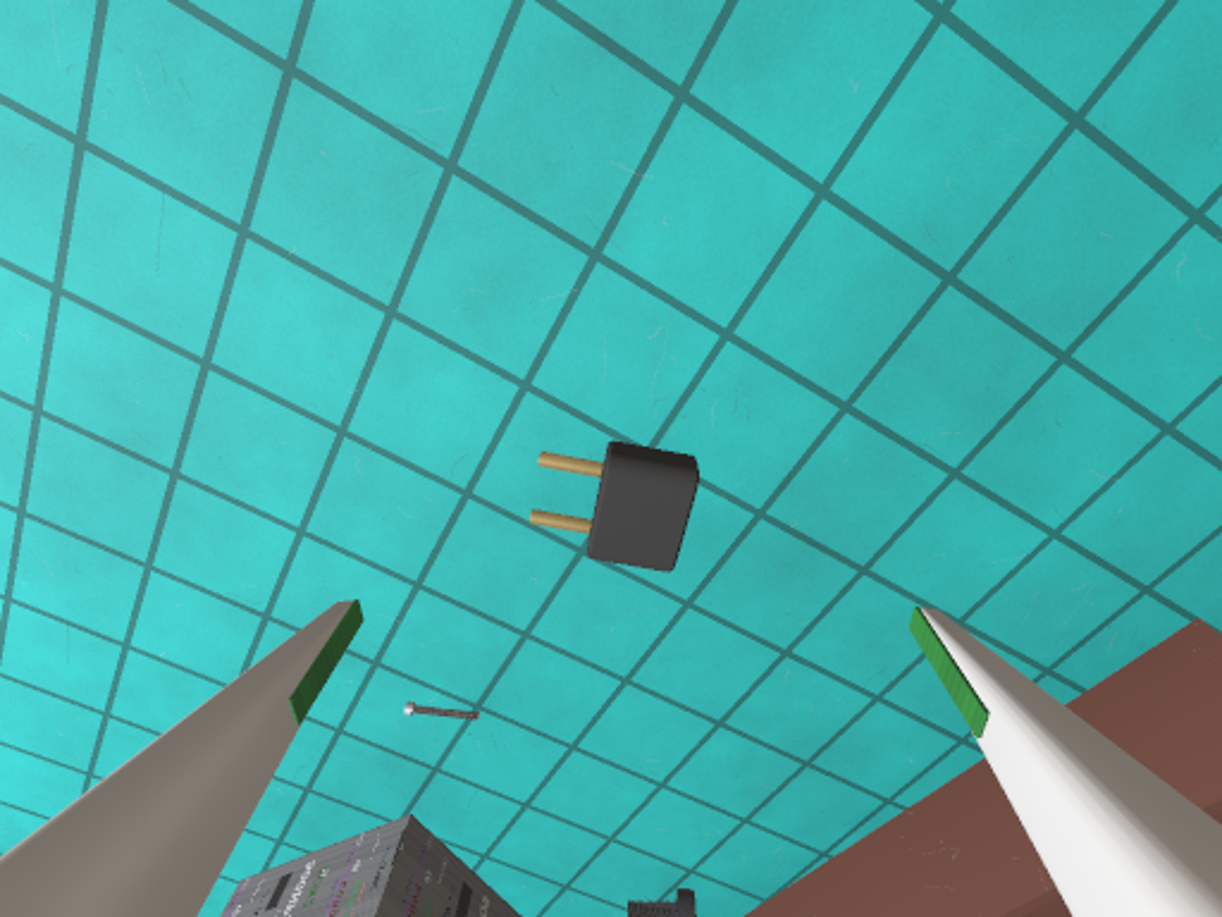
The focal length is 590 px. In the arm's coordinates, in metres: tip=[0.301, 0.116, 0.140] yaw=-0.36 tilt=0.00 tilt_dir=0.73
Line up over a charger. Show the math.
Charger: pixel (631, 505)
Going straight down, the gripper lands at: (631, 499)
Error right in the image ≈ 0.000 m
Error up in the image ≈ -0.002 m
Image right, in the arm's axes = (cos(yaw), sin(yaw)) = (cos(-0.36), sin(-0.36)) = (0.936, -0.352)
Image up, in the arm's axes = (-sin(yaw), cos(yaw)) = (0.352, 0.936)
Move = error right × image right + error up × image up = 0.000 × (0.936, -0.352) + (-0.002) × (0.352, 0.936) = (-0.001, -0.002) m
Goal = tip + move = (0.301, 0.116) + (-0.001, -0.002) = (0.300, 0.114) m
Distance to move = √((-0.001)² + (-0.002)²) = 0.002 m
Lined up before the move (within 0.02 m)? 0.002 < 0.02, so yes
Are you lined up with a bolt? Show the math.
Bolt: pixel (437, 712)
Going straight down, the gripper lands at: (631, 499)
Error right in the image ≈ -0.071 m
Error up in the image ≈ -0.097 m
Image right, in the arm's axes = (cos(yaw), sin(yaw)) = (cos(-0.36), sin(-0.36)) = (0.936, -0.352)
Image up, in the arm's axes = (-sin(yaw), cos(yaw)) = (0.352, 0.936)
Move = error right × image right + error up × image up = -0.071 × (0.936, -0.352) + (-0.097) × (0.352, 0.936) = (-0.101, -0.066) m
Goal = tip + move = (0.301, 0.116) + (-0.101, -0.066) = (0.200, 0.050) m
Distance to move = √((-0.101)² + (-0.066)²) = 0.121 m
Lined up (within 0.02 m)? 0.121 ≥ 0.02, so no
